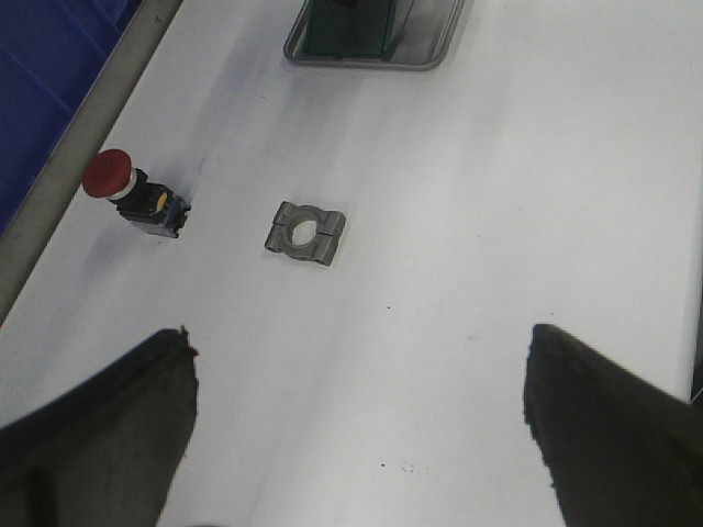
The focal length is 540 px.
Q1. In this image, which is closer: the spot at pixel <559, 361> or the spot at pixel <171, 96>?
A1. The spot at pixel <559, 361> is in front.

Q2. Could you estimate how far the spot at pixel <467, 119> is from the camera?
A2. The camera is 37.8 cm from the spot at pixel <467, 119>.

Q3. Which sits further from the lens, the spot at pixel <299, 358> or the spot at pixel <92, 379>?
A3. I think the spot at pixel <299, 358>.

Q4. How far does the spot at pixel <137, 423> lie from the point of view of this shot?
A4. Approximately 9.2 cm.

